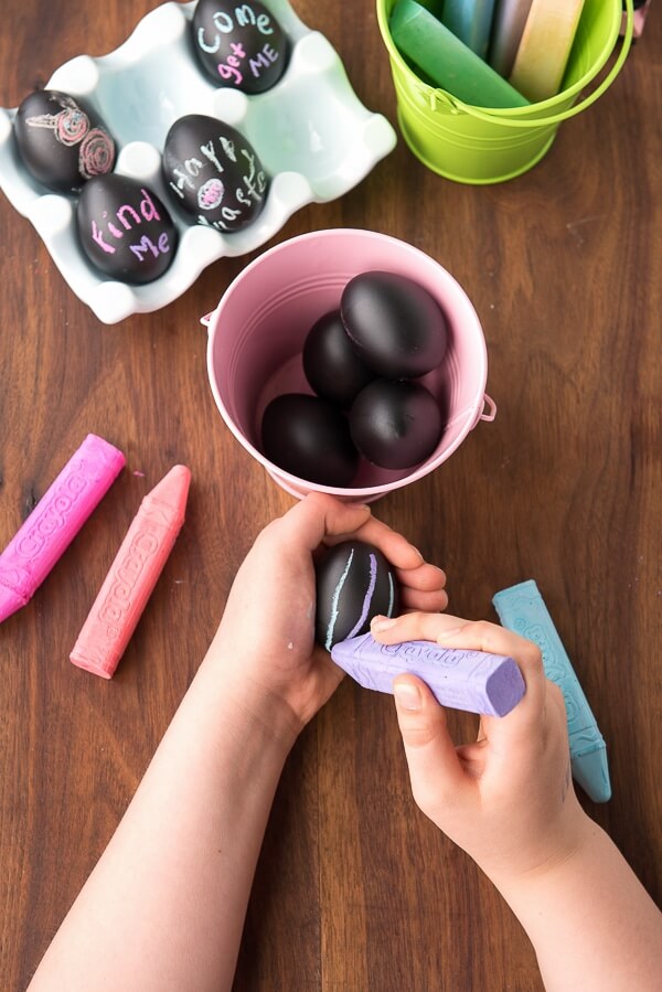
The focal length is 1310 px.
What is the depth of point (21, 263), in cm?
63.5
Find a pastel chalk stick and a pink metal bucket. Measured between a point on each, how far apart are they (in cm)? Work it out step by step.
Pastel chalk stick: at (561, 672), depth ≈ 59.3 cm
Pink metal bucket: at (286, 323), depth ≈ 61.3 cm
Gap in the image plane ≈ 20.3 cm
Depth gap = 61.3 - 59.3 = 2.0 cm
Total distance = sqrt(gap in the image plane^2 + depth gap^2) = sqrt(20.3^2 + 2.0^2) = 20.4 cm
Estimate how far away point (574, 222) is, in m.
0.642
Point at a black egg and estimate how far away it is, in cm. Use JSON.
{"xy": [213, 172], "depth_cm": 58.9}
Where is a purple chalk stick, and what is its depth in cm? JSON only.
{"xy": [435, 671], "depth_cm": 47.8}
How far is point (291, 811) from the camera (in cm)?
59.1
